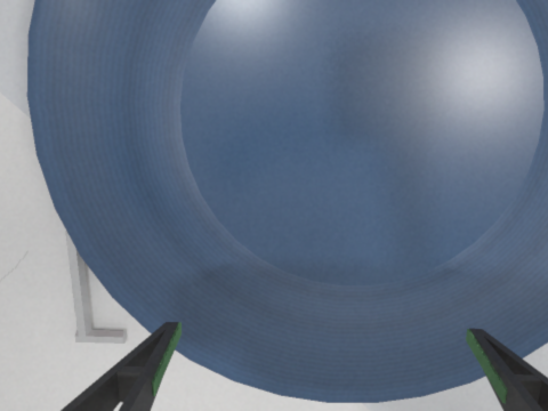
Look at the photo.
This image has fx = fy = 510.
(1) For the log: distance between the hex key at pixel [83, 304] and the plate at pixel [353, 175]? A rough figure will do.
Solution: approximately 0.14 m
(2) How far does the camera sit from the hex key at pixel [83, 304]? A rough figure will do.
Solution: approximately 0.25 m
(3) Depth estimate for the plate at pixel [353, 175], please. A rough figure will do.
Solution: approximately 0.22 m
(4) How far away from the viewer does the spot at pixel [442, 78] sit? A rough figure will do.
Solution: approximately 0.21 m
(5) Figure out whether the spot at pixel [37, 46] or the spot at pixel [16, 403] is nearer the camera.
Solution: the spot at pixel [37, 46]
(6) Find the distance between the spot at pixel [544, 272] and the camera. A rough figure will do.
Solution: approximately 0.23 m
